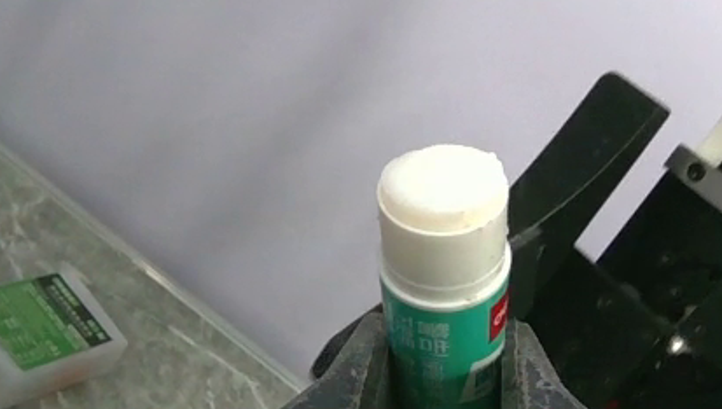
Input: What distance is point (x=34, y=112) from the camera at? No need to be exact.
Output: about 84 centimetres
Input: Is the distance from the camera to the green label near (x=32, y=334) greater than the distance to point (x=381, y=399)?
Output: yes
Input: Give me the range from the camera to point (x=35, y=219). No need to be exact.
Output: about 76 centimetres
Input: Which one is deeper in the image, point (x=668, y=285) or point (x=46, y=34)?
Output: point (x=46, y=34)
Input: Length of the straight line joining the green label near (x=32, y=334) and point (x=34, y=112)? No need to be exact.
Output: about 32 centimetres
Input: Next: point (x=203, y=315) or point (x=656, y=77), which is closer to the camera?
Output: point (x=656, y=77)
